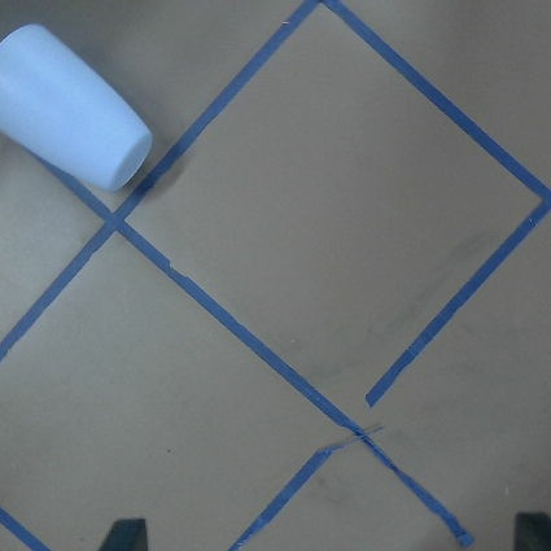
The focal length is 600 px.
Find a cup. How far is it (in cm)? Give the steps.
Pixel: (39, 93)
Opposite edges: (32, 150), (95, 73)
Span in the image = sqrt((95 - 32)^2 + (150 - 73)^2) = 99 px
Actual span: about 7.0 cm
Distance = focal length * actual span / span in the image = 600 * 7.0 / 99 = 42.4 cm
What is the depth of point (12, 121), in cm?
41.3
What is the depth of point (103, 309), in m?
0.476
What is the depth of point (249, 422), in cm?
47.7
